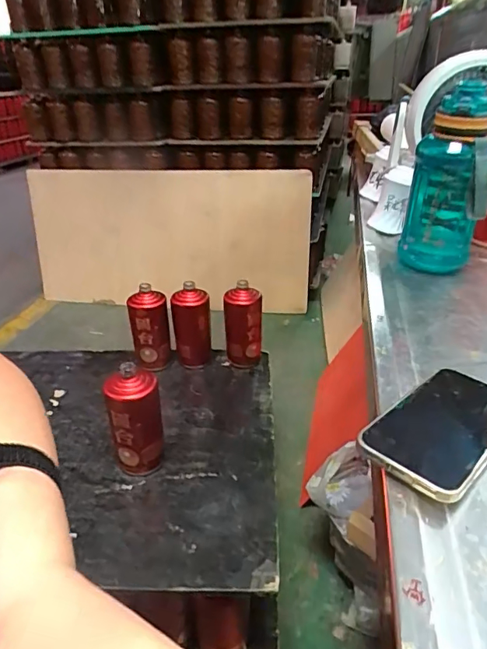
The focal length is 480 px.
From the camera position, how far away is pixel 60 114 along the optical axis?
1.65m

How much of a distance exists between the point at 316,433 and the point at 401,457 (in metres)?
1.02

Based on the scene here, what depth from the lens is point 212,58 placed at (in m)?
1.41

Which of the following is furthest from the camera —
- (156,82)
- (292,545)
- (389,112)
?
(156,82)

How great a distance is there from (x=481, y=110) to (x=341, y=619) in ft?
2.84

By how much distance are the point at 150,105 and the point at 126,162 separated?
0.20 metres

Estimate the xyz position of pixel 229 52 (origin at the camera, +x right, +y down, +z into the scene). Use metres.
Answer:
(-0.037, -0.747, 1.313)

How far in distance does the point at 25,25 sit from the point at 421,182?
1594mm

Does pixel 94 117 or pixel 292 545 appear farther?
pixel 94 117

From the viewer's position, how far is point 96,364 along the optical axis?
1080 mm

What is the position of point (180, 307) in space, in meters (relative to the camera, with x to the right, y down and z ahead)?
(-0.134, -0.036, 1.023)

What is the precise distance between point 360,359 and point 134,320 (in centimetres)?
64.6

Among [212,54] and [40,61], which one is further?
[40,61]

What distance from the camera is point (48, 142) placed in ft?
5.73

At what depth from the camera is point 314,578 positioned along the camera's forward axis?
975mm

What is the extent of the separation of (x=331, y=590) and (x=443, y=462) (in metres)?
0.76

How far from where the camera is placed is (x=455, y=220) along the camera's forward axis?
25.96 inches

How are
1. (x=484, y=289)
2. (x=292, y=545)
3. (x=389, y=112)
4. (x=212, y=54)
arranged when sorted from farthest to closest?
(x=212, y=54) → (x=389, y=112) → (x=292, y=545) → (x=484, y=289)

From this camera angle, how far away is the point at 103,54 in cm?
155.2

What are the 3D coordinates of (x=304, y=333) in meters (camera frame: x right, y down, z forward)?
(0.226, 0.033, 1.770)

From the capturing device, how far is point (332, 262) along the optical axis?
2.11m

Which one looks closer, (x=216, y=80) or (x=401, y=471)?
(x=401, y=471)

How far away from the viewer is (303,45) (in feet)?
4.45
